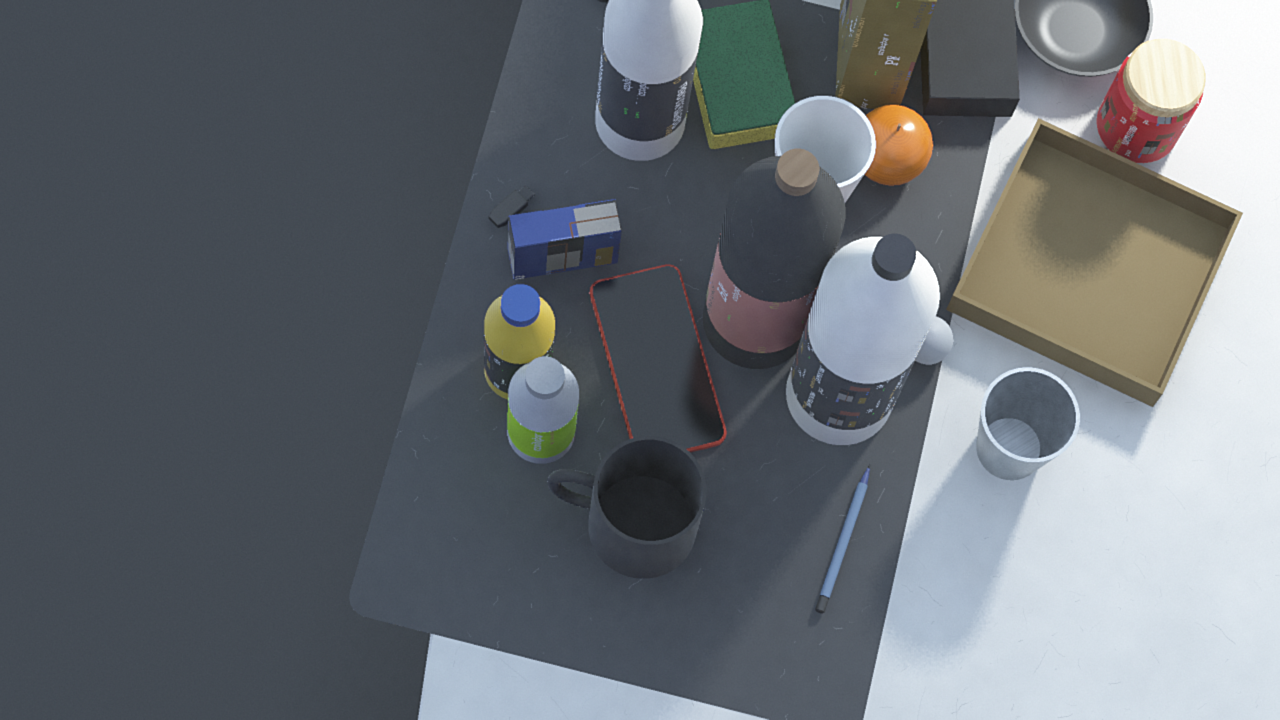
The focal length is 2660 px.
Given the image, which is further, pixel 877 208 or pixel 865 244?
pixel 877 208

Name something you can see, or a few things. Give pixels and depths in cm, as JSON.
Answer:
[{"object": "jar", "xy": [1151, 100], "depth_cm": 215.4}, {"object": "pen", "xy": [842, 543], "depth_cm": 211.8}]

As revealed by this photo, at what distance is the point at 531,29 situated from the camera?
226.1 cm

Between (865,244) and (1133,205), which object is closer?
(865,244)

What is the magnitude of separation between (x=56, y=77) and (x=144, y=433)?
0.430 metres

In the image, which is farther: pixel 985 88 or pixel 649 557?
pixel 985 88

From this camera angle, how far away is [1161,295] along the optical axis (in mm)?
2209

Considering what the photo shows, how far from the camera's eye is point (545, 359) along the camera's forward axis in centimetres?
201.6

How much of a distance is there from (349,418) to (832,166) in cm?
81.5

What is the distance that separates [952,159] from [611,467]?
0.419 meters

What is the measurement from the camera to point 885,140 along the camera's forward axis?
217.9 cm

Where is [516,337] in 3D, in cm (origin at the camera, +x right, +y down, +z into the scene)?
(-9.4, -1.7, 203.4)

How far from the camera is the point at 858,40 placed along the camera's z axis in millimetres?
2134

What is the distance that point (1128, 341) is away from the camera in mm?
2194

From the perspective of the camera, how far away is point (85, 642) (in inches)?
108.10

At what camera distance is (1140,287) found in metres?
2.210

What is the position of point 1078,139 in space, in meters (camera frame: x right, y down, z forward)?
(0.366, -0.184, 2.218)

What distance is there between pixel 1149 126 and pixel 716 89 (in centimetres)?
35.7
